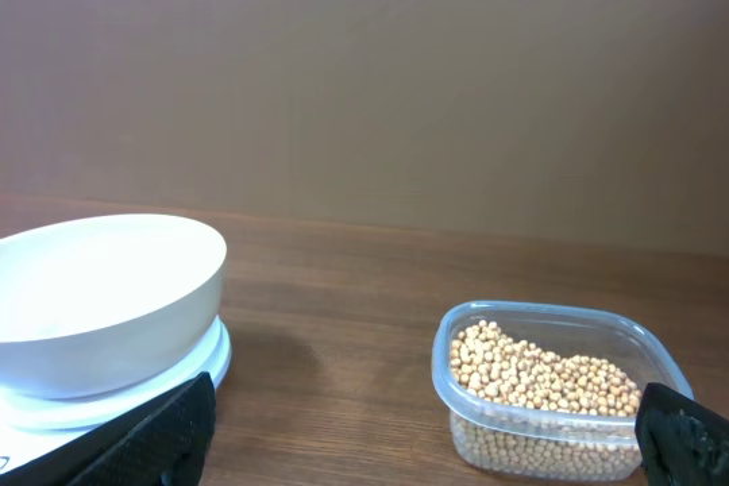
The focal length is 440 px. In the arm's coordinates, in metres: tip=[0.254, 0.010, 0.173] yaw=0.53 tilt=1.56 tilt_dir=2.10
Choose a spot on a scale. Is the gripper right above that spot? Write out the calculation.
Scale: pixel (43, 423)
Going straight down, the gripper lands: below the image
Error right in the image ≈ -0.219 m
Error up in the image ≈ 0.115 m
Image right, in the arm's axes = (cos(yaw), sin(yaw)) = (cos(0.53), sin(0.53)) = (0.863, 0.506)
Image up, in the arm's axes = (-sin(yaw), cos(yaw)) = (-0.506, 0.863)
Move = error right × image right + error up × image up = -0.219 × (0.863, 0.506) + 0.115 × (-0.506, 0.863) = (-0.247, -0.012) m
New position = tip + move = (0.254, 0.010) + (-0.247, -0.012) = (0.007, -0.002) m
Distance to move = √((-0.247)² + (-0.012)²) = 0.247 m
Lined up (within 0.02 m)? 0.247 ≥ 0.02, so no
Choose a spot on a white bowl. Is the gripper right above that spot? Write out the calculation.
White bowl: pixel (112, 277)
Going straight down, the gripper lands: below the image
Error right in the image ≈ -0.257 m
Error up in the image ≈ 0.242 m
Image right, in the arm's axes = (cos(yaw), sin(yaw)) = (cos(0.53), sin(0.53)) = (0.863, 0.506)
Image up, in the arm's axes = (-sin(yaw), cos(yaw)) = (-0.506, 0.863)
Move = error right × image right + error up × image up = -0.257 × (0.863, 0.506) + 0.242 × (-0.506, 0.863) = (-0.344, 0.079) m
New position = tip + move = (0.254, 0.010) + (-0.344, 0.079) = (-0.090, 0.089) m
Distance to move = √((-0.344)² + 0.079²) = 0.353 m
Lined up (within 0.02 m)? 0.353 ≥ 0.02, so no
